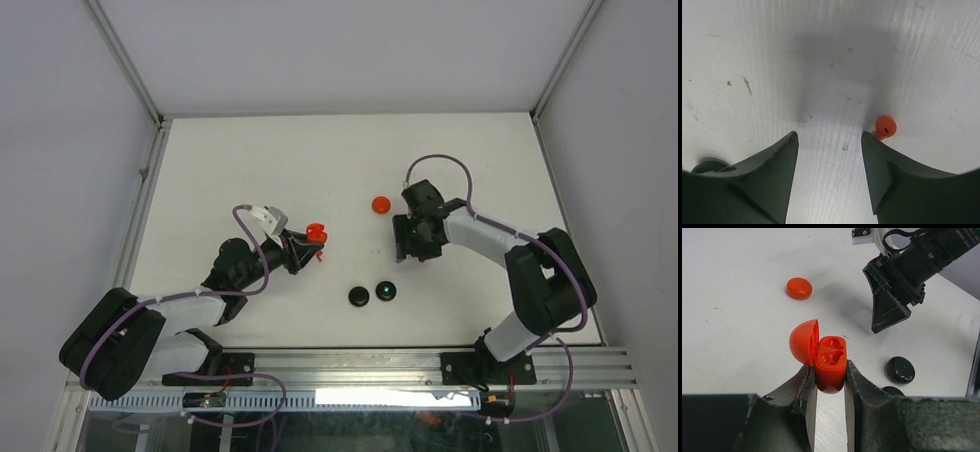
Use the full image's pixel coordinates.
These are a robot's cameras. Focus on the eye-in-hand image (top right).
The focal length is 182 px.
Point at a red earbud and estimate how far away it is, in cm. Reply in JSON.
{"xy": [885, 126], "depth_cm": 14.1}
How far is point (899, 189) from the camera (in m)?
0.069
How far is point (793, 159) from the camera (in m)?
0.130
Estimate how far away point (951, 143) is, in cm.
14.7
